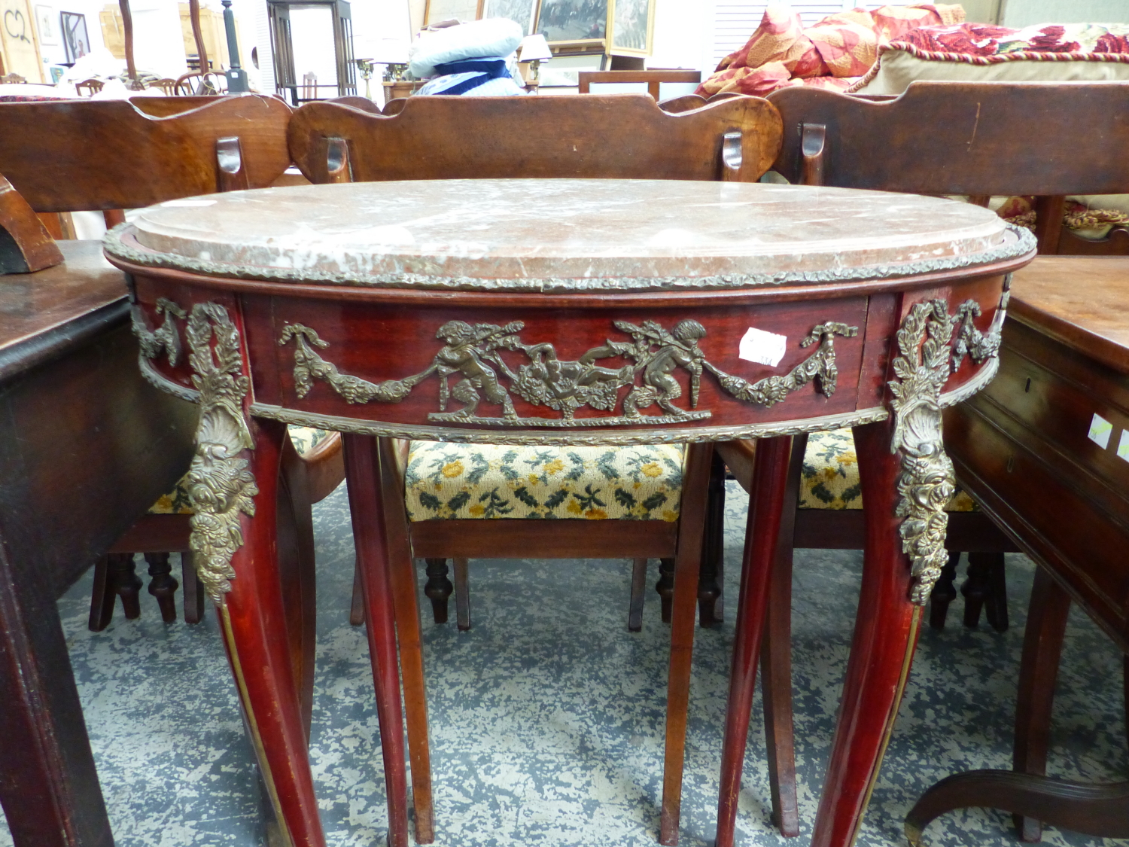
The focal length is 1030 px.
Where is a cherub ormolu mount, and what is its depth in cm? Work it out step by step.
Location: (568, 374)
Edge pixels: (297, 374), (835, 374)
Apparent span = 835 - 297 = 538 px
Physical span ≈ 33.3 cm
Distance = focal length * physical span / apparent span = 1030 * 33.3 / 538 = 63.8 cm
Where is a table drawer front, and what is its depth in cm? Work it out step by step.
Location: (555, 365)
Edge pixels: (253, 356), (858, 365)
Apparent span = sqrt((858 - 253)^2 + (365 - 356)^2) = 605 px
Physical span ≈ 37.8 cm
Distance = focal length * physical span / apparent span = 1030 * 37.8 / 605 = 64.4 cm
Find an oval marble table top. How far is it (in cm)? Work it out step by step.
Location: (567, 234)
Edge pixels: (113, 234), (1027, 241)
Apparent span = sqrt((1027 - 113)^2 + (241 - 234)^2) = 914 px
Physical span ≈ 58.0 cm
Distance = focal length * physical span / apparent span = 1030 * 58.0 / 914 = 65.4 cm
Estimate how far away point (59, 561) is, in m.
0.772
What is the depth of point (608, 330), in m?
0.626
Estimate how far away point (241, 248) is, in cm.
63.1
